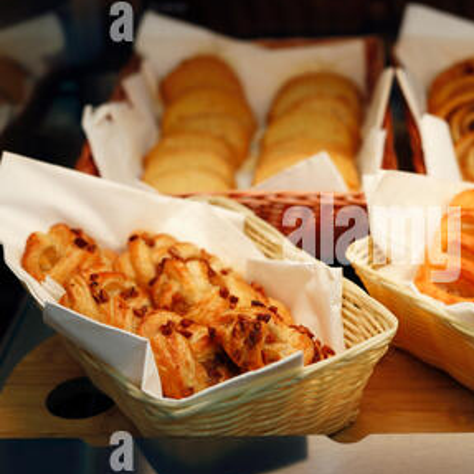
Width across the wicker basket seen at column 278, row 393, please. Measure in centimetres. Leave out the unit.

18.1

